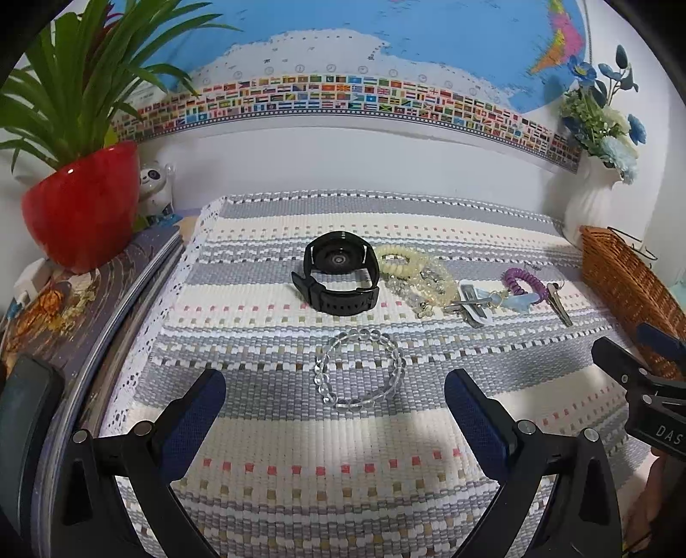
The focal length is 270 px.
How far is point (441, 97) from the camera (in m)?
0.275
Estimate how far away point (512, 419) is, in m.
0.065
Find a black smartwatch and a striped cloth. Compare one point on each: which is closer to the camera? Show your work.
Black smartwatch: pixel (339, 253), depth ≈ 22.1 cm
Striped cloth: pixel (287, 475), depth ≈ 11.4 cm
Comparison: 11.4 < 22.1
Answer: striped cloth
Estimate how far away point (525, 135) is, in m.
0.297
